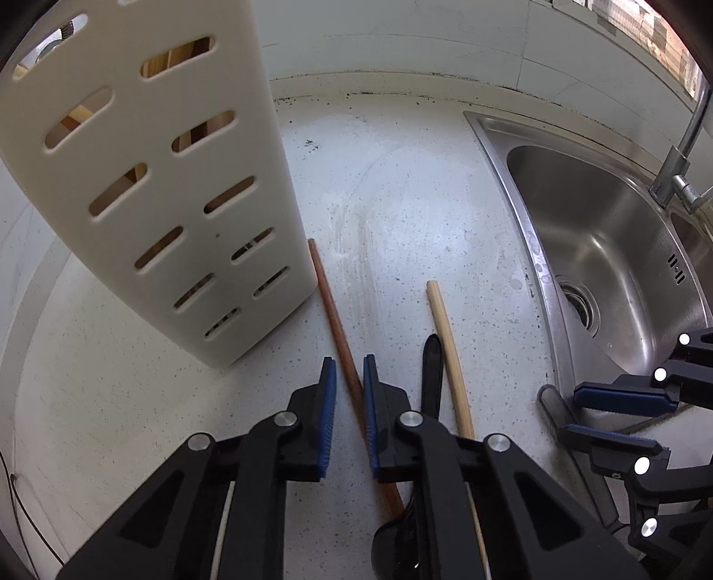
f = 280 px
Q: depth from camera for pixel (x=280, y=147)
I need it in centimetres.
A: 8.2 cm
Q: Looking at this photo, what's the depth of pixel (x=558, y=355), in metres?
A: 0.120 m
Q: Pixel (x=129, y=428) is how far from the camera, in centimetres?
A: 10.9 cm
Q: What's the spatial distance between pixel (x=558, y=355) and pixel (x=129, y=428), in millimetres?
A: 249 mm
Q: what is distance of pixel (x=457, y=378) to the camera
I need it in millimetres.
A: 120 mm
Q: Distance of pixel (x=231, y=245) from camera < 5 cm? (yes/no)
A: No
